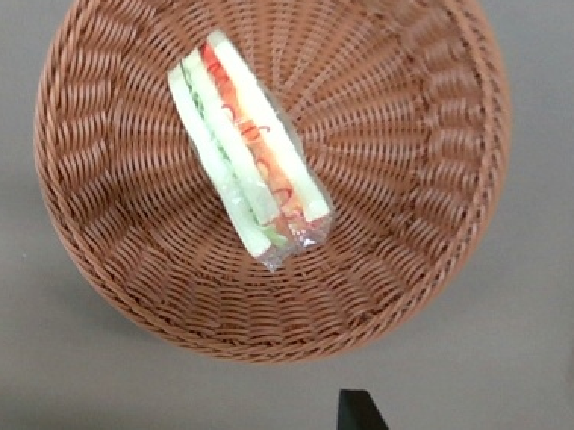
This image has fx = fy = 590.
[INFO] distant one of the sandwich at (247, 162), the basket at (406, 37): the basket
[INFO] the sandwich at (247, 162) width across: 5 centimeters
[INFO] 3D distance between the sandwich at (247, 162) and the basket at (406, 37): 15 centimeters
